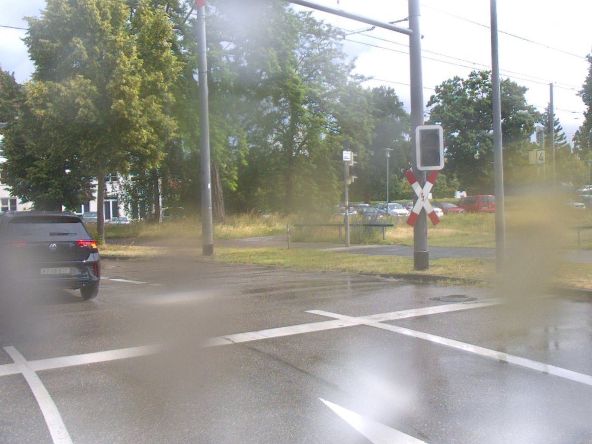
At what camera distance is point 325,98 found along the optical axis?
1679 inches

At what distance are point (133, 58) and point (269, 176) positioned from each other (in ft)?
63.4

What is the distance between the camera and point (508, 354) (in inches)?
279

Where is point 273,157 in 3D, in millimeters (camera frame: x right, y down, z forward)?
(-1358, -3736, 42412)

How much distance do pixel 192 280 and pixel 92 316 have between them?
13.8 feet

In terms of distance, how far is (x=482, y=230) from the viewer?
32.8 metres

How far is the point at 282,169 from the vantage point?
4125 cm

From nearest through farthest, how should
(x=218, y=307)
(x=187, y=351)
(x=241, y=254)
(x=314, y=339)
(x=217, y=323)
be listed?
1. (x=187, y=351)
2. (x=314, y=339)
3. (x=217, y=323)
4. (x=218, y=307)
5. (x=241, y=254)

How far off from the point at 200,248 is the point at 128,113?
5.47m

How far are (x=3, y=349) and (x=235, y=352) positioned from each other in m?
5.14

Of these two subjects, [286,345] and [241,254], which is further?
[241,254]

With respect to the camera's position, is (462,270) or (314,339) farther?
(462,270)

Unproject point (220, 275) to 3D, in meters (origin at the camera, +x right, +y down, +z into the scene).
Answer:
(-1.81, 1.22, 16.79)

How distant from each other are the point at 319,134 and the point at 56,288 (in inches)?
1505

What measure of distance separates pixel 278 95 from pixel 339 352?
116ft

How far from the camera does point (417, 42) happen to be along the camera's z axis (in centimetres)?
1592

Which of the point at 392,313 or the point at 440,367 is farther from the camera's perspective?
the point at 440,367

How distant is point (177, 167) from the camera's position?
4449cm

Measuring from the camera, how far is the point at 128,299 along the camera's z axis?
11653 mm

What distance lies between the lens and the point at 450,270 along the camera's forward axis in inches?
602

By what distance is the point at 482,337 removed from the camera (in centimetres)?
796

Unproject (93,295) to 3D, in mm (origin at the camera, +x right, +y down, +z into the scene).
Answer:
(-3355, 1156, 11667)

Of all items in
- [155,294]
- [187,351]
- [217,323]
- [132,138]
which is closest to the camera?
[187,351]
